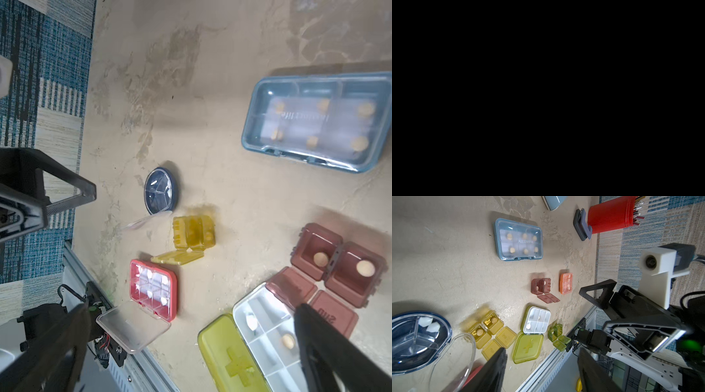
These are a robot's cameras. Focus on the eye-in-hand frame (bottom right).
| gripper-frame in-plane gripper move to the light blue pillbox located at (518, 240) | 5 centimetres left, 7 centimetres up. |
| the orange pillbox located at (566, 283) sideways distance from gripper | 8 centimetres right. |
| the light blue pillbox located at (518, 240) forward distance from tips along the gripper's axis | 17 centimetres. |
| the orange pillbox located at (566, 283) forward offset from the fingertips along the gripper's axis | 28 centimetres. |
